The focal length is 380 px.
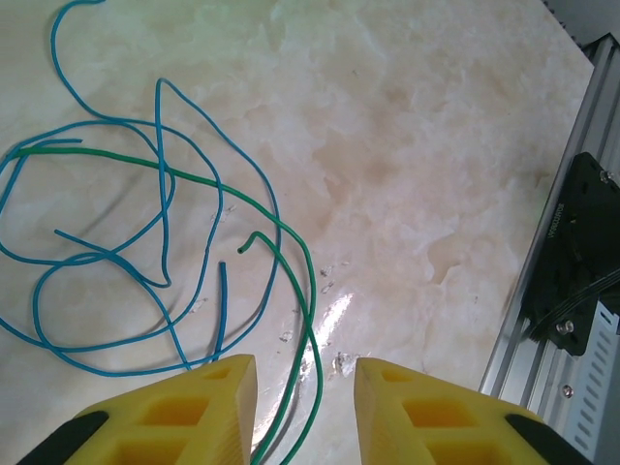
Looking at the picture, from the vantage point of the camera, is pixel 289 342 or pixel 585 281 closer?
pixel 289 342

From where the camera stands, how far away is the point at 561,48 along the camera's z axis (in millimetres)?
417

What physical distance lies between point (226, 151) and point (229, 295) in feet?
0.276

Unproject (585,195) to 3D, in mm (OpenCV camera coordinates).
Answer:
(269, -39, 360)

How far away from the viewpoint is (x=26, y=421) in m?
0.160

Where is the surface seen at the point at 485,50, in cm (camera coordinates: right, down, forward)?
(17.2, -17.5, 35.6)

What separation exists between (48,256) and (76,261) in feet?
0.037

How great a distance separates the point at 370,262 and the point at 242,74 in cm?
14.5

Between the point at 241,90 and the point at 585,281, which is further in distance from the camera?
the point at 585,281

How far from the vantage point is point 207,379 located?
77 millimetres

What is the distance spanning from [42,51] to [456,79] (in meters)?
0.302

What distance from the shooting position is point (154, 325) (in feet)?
0.619

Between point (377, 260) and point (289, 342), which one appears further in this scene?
point (377, 260)

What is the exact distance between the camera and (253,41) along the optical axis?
24.8cm

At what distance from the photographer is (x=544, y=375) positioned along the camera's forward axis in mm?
298

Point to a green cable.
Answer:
(309, 334)

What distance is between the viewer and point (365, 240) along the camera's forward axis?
25.3 cm

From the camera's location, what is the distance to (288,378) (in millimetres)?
212

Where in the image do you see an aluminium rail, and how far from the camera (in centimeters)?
(516,356), 29.0 centimeters
